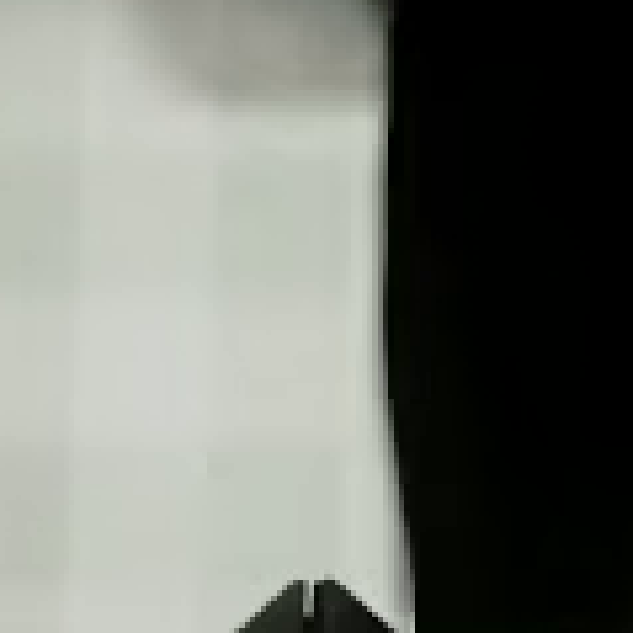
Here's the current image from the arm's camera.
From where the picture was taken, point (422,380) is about 34.4cm away.
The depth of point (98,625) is 35.0cm.
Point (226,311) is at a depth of 36.0cm.
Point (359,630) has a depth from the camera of 16.9cm.
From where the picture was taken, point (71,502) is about 35.5cm away.
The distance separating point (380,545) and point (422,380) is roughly 5.0cm.
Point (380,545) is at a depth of 35.0cm.
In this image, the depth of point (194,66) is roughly 36.5cm.
